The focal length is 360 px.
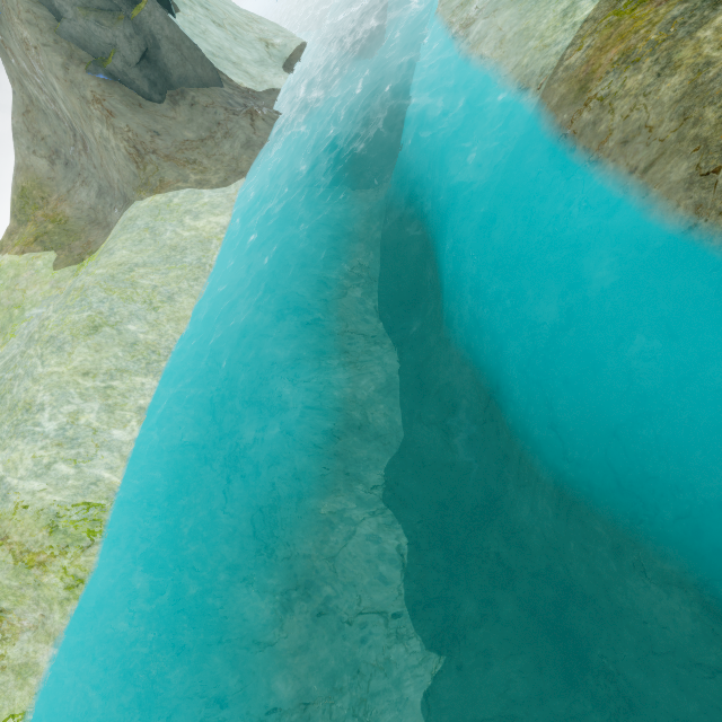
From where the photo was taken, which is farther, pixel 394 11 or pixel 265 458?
pixel 394 11

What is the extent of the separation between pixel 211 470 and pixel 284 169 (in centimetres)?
1842

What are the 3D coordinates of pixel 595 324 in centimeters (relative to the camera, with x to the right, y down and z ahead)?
(457, -72, 704)

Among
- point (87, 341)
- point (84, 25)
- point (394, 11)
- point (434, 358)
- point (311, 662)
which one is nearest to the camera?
point (311, 662)

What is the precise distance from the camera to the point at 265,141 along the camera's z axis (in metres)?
22.6

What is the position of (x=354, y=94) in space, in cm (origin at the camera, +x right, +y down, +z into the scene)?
(-45, -1954, 2644)

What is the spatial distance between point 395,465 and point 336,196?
1586cm

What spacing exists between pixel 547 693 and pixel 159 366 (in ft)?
58.9

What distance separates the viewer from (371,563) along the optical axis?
12461 mm

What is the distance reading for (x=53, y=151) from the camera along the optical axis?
26625mm

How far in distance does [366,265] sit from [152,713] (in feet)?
60.2

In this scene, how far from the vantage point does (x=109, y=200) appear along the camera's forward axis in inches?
979

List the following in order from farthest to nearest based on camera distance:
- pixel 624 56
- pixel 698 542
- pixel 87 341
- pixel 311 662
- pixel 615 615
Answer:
pixel 87 341 → pixel 311 662 → pixel 615 615 → pixel 624 56 → pixel 698 542

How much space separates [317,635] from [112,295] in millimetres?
16429

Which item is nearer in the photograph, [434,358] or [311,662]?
[311,662]

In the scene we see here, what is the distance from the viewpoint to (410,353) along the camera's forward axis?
51.0 ft

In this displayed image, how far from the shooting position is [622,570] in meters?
8.40

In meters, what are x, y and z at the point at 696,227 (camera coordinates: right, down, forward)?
(5.04, -2.01, 5.43)

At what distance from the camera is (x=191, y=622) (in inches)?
442

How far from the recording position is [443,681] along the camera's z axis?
1023 cm

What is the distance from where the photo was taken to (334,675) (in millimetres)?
10680

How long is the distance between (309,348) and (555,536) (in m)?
10.9
